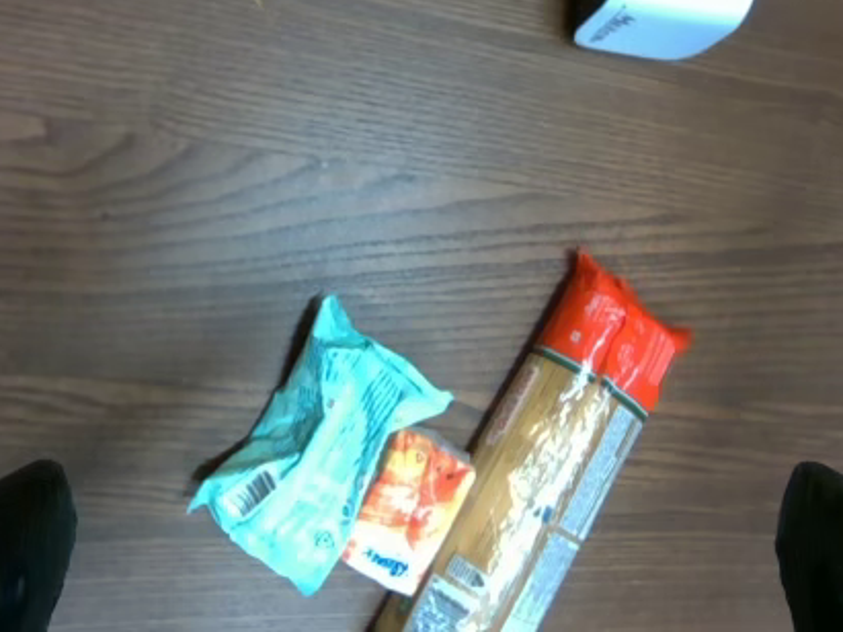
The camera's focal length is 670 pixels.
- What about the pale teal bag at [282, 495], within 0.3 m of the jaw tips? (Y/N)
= Y
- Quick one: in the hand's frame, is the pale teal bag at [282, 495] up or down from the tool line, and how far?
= down 0.172 m
